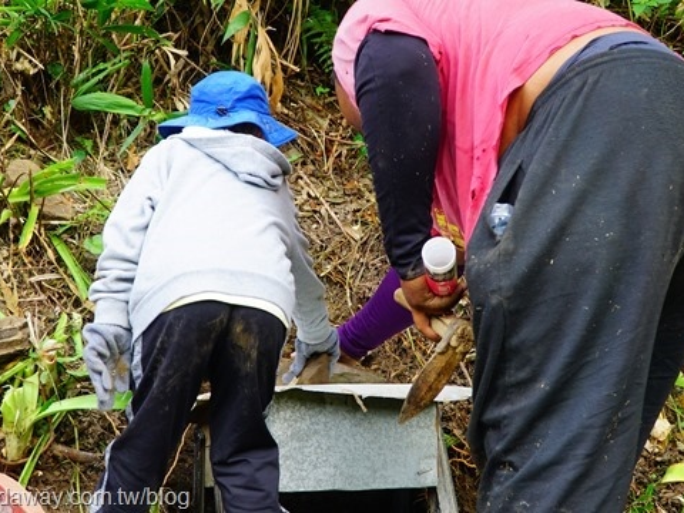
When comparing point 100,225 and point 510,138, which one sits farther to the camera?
point 100,225

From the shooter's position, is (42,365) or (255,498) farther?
(42,365)

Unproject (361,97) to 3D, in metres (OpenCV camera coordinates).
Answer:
(0.04, -0.33, 2.00)

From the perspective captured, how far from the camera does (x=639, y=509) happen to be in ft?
10.2

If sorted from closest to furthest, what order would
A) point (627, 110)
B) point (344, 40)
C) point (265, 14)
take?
point (627, 110)
point (344, 40)
point (265, 14)

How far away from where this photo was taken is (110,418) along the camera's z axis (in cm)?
301

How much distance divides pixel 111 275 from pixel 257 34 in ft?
5.93

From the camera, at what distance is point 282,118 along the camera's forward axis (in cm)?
417

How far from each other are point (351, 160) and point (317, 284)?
1.46 m

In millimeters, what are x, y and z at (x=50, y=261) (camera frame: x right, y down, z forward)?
(-1040, 18, 3381)

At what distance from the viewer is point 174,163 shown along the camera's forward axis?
2457 millimetres

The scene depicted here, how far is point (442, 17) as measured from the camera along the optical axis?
1966 millimetres

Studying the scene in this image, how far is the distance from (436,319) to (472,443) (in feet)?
1.36

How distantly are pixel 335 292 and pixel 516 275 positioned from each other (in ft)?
6.94

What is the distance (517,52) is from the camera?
5.71ft

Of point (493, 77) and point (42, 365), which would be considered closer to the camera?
point (493, 77)

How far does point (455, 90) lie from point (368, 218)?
2.05 meters

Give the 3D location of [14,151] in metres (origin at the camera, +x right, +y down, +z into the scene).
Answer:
(-1.27, -0.41, 3.69)

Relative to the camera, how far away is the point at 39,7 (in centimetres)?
364

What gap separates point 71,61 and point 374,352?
66.8 inches

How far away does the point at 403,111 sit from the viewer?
6.38 ft

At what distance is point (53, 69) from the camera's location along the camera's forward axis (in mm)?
3808

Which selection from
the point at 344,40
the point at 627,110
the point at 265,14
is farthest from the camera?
the point at 265,14
